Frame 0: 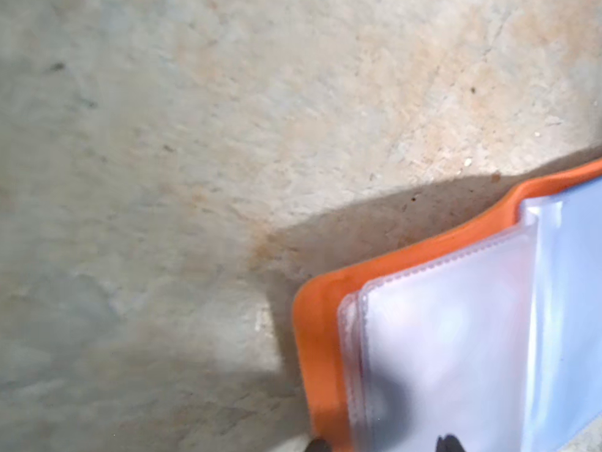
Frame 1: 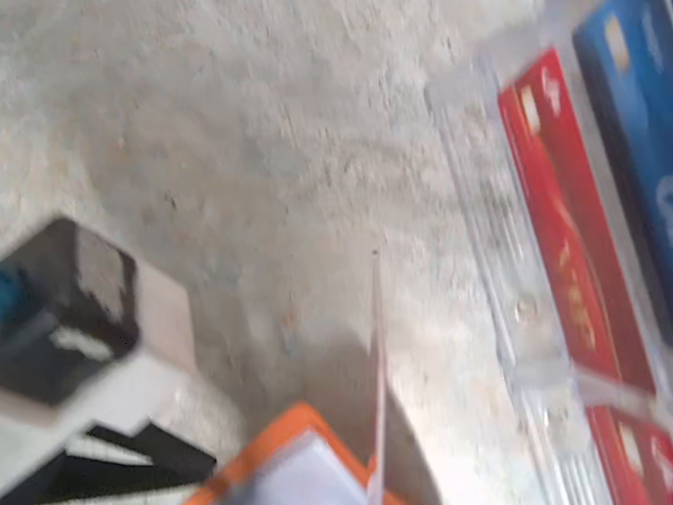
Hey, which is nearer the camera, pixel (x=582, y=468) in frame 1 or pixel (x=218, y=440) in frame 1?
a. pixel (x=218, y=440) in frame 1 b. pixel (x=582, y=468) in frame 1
b
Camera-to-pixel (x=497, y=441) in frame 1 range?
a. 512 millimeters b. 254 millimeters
b
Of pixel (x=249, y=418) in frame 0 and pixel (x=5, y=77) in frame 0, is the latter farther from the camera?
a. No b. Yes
a
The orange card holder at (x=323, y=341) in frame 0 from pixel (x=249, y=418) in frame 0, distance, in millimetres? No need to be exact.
24 millimeters
